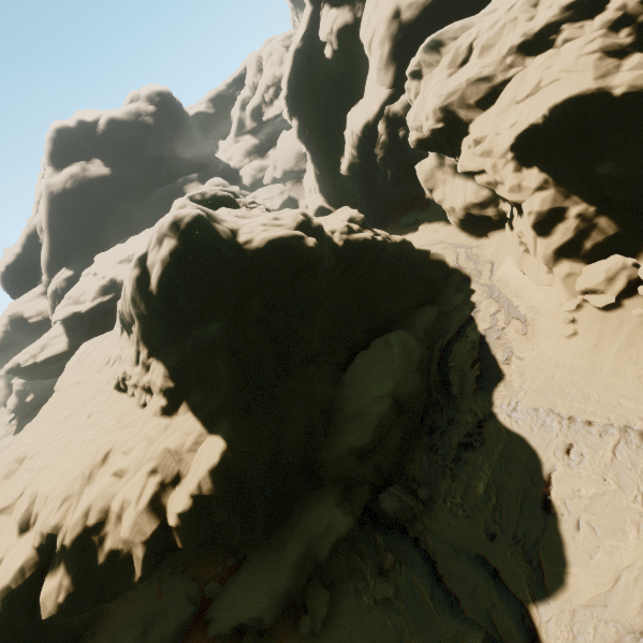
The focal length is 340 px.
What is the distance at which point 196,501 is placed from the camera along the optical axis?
9830 millimetres

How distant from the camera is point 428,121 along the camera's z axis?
57.8ft

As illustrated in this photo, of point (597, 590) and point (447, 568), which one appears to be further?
point (447, 568)

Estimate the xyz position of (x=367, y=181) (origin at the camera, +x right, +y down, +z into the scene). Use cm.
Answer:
(476, -1438, 3564)

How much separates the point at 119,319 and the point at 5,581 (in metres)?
10.2

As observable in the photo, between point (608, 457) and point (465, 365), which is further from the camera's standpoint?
point (465, 365)

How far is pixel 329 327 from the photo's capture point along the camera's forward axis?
17.6 metres

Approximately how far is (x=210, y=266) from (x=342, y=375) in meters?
7.99

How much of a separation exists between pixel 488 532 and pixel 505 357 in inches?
266

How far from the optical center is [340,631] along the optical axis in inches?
365

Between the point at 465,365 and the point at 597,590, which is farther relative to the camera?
the point at 465,365

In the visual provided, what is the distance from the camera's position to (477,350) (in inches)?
582

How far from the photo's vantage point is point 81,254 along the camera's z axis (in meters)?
71.3

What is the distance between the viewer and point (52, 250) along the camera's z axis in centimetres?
7329

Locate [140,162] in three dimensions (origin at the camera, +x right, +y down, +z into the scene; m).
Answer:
(-41.69, -36.43, 79.95)

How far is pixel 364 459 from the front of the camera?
39.6 ft

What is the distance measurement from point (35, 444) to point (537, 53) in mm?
29161

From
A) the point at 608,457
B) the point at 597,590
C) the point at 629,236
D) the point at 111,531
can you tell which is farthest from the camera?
the point at 629,236

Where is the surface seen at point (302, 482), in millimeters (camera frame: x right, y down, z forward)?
(-703, 5859, 12399)

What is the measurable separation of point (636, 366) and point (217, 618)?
14.8 m

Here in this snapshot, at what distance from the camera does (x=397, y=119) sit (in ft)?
90.1

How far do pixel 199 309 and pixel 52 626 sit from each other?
12.0 m

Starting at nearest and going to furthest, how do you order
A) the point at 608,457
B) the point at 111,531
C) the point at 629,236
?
the point at 608,457 → the point at 111,531 → the point at 629,236
